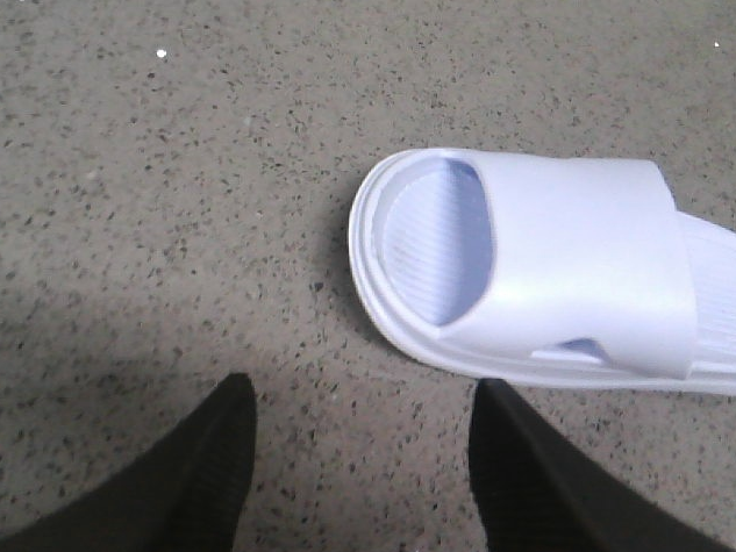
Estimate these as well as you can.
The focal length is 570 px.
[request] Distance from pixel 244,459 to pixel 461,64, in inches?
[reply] 10.0 inches
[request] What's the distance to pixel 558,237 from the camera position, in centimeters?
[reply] 20.9 centimeters
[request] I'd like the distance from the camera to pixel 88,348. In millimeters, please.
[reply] 182 millimeters
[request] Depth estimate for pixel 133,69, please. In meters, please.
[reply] 0.224 meters
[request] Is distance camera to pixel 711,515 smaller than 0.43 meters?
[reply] yes
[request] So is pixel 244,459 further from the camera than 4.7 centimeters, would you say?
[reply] yes
